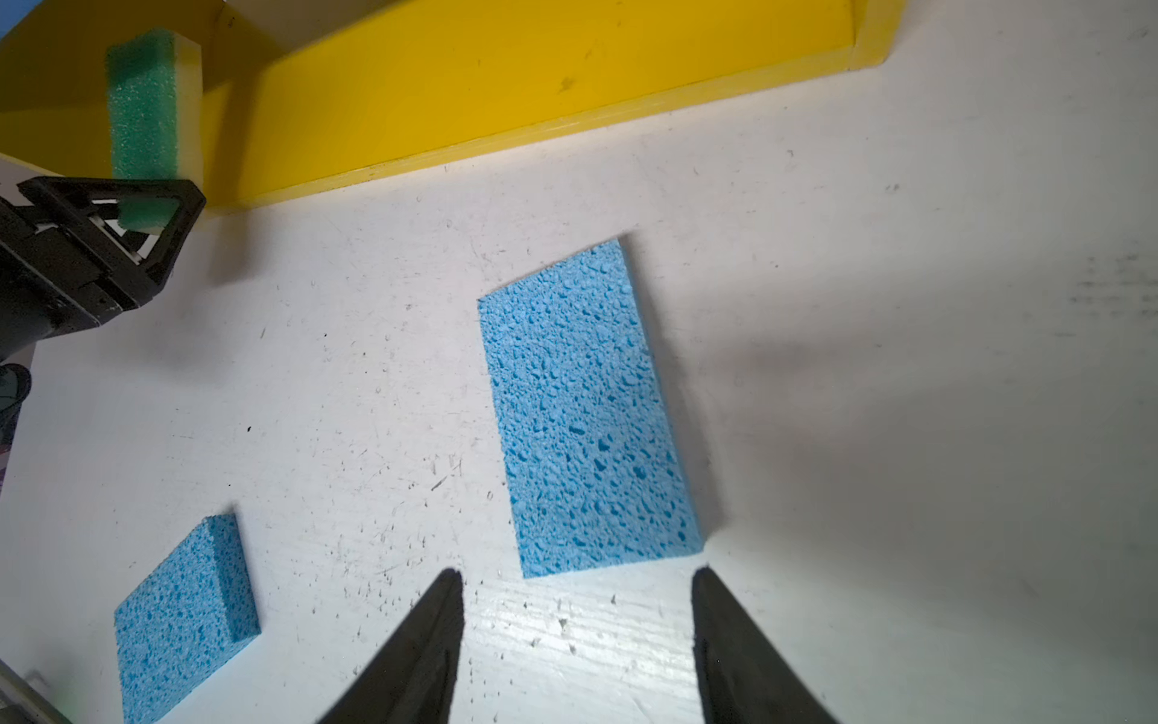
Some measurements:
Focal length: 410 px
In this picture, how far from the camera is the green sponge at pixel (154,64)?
About 26.2 cm.

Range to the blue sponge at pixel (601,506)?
About 15.9 cm.

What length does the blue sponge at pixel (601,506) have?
About 11.9 cm.

